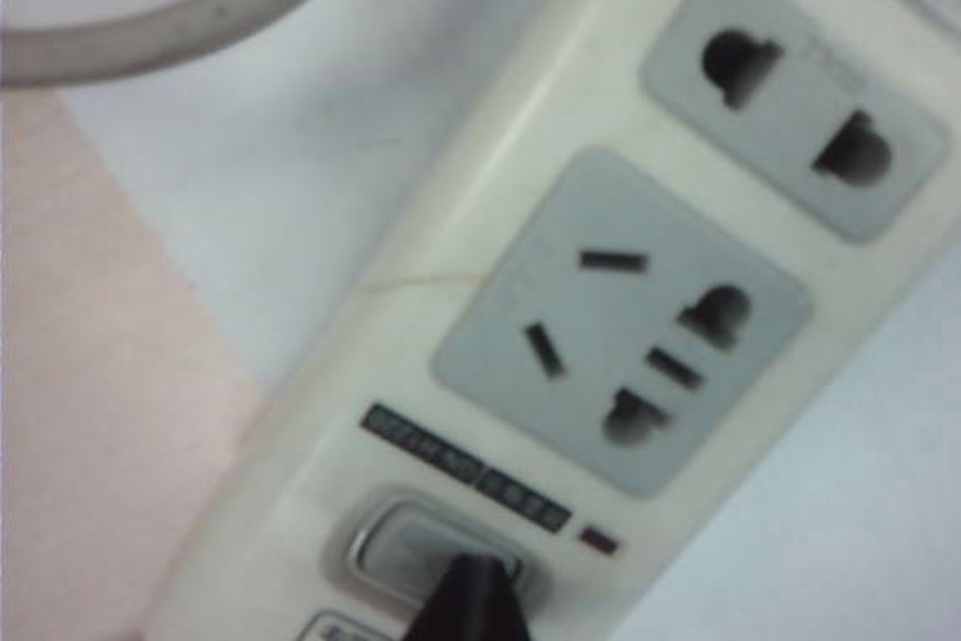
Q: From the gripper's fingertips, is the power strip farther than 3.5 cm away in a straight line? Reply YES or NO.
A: YES
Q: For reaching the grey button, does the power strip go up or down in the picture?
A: down
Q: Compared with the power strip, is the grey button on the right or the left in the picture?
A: left
